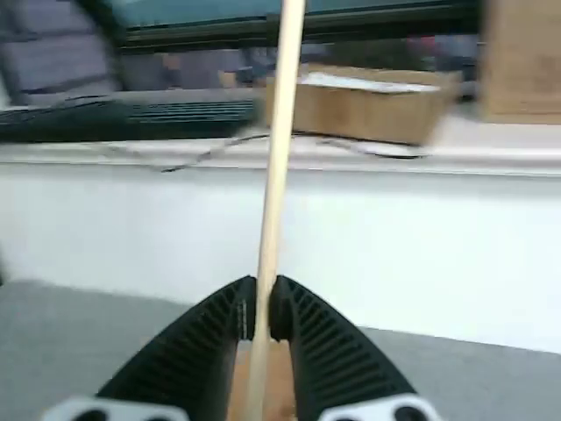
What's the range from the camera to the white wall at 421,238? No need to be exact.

About 18 in

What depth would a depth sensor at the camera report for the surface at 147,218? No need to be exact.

About 22 in

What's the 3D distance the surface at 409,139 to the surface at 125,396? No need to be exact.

About 14 in

